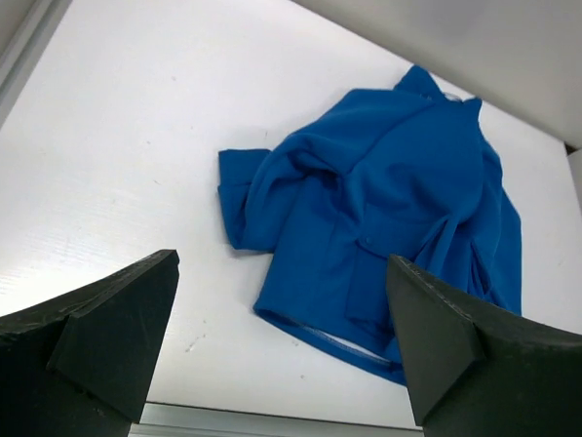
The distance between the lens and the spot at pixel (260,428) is seventeen inches.
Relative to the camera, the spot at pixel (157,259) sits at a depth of five inches.
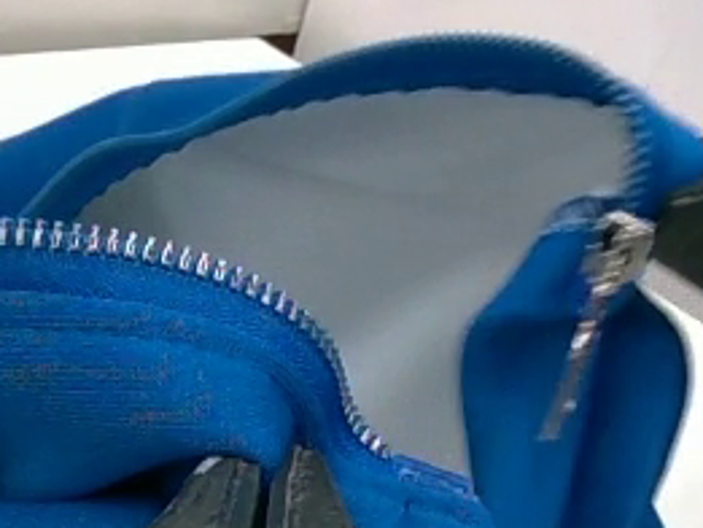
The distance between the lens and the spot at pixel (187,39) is thirty-eight inches.
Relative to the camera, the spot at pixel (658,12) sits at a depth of thirty-three inches.
